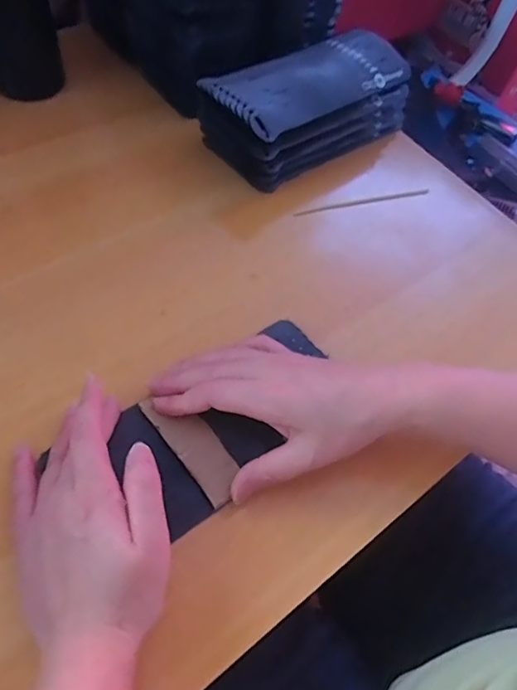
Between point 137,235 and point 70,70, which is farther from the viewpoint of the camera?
point 70,70

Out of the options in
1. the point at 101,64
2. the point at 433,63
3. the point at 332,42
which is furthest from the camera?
the point at 433,63

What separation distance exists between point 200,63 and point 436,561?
1.606ft

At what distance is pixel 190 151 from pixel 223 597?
1.313 ft

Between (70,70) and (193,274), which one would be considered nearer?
(193,274)

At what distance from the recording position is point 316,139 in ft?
1.60

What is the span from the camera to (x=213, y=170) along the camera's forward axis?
497mm

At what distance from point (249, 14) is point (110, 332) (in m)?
0.39

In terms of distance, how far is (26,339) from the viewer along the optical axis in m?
0.38

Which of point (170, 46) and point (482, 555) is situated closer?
point (482, 555)

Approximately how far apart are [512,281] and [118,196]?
1.191 ft

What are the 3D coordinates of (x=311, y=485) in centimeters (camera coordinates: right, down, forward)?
(3.3, 8.8, 32.3)

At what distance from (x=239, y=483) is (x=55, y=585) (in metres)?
0.11

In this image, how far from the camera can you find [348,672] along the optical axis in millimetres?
342

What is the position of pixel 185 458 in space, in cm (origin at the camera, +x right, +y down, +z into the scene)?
(-4.6, 7.0, 31.9)

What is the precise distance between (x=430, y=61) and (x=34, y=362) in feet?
4.11

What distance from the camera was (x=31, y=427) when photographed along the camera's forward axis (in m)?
0.34

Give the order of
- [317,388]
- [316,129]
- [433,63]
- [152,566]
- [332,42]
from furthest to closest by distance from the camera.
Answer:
[433,63], [332,42], [316,129], [317,388], [152,566]

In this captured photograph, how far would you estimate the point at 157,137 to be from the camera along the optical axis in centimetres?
50.4

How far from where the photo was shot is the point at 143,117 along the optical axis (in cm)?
52.3

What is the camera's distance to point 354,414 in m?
0.30

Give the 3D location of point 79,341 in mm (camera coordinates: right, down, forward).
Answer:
(-131, -3, 375)

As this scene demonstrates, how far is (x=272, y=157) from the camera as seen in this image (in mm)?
457
